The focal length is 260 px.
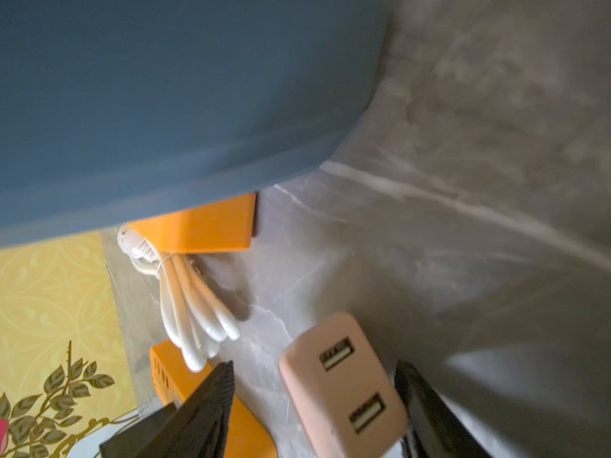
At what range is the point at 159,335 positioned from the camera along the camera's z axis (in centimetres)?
33.5

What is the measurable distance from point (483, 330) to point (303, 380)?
6.0 cm

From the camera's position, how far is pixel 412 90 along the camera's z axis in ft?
0.288

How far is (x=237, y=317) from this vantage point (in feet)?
0.634

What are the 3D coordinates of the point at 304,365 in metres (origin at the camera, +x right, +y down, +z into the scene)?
(0.000, 0.042, 0.084)

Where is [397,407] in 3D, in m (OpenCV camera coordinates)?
(0.029, 0.052, 0.080)

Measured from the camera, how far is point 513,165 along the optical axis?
0.236 feet

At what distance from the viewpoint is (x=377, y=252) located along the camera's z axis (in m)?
0.105

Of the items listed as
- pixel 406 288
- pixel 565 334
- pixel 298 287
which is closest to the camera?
pixel 565 334

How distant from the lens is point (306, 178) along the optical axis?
4.96 inches

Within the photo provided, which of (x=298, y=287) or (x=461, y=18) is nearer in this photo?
(x=461, y=18)

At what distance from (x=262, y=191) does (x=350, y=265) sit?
6.9 centimetres

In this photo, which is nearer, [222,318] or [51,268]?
[222,318]

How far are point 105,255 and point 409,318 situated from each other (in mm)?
606

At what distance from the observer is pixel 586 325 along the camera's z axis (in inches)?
2.59

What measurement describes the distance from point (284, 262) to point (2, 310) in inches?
23.93

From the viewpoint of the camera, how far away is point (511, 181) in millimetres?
73
